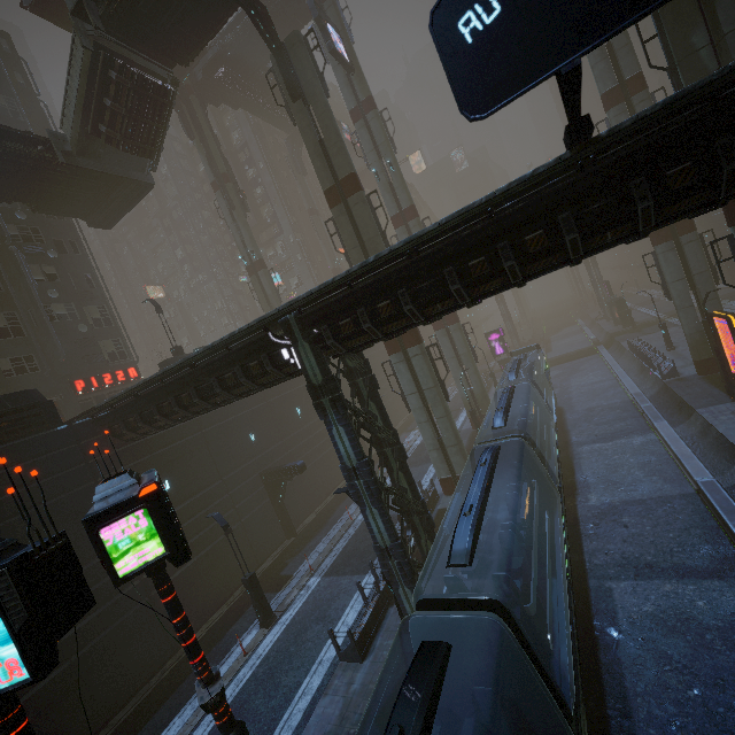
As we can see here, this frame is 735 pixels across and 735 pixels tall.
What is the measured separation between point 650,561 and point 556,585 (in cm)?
538

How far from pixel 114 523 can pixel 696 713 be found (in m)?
13.8

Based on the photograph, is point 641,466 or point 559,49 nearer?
point 559,49

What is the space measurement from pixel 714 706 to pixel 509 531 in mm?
6119

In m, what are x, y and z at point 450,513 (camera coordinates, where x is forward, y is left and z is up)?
(11.30, -2.56, -4.50)

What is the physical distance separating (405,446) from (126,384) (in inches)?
975

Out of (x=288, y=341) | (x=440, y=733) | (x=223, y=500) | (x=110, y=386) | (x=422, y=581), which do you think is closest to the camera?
(x=440, y=733)

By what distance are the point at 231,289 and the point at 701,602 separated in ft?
206

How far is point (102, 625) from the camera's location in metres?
15.5

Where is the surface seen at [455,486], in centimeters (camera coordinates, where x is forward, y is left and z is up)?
(2161, -517, -699)

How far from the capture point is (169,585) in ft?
23.8

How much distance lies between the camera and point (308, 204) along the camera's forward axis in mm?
52000

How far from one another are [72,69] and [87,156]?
4079 millimetres

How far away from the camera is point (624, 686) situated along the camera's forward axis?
10047mm

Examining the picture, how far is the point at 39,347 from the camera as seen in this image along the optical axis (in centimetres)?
2573

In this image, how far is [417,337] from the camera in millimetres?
20625

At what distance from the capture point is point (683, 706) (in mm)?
9125

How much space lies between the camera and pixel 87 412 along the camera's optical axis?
16672 mm

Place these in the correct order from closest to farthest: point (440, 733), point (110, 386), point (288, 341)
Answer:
point (440, 733) → point (288, 341) → point (110, 386)

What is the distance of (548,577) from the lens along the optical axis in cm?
992

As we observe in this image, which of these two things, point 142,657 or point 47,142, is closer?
point 142,657

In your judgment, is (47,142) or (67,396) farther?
(67,396)

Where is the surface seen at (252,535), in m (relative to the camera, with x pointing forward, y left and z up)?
(23.06, 7.24, -10.56)
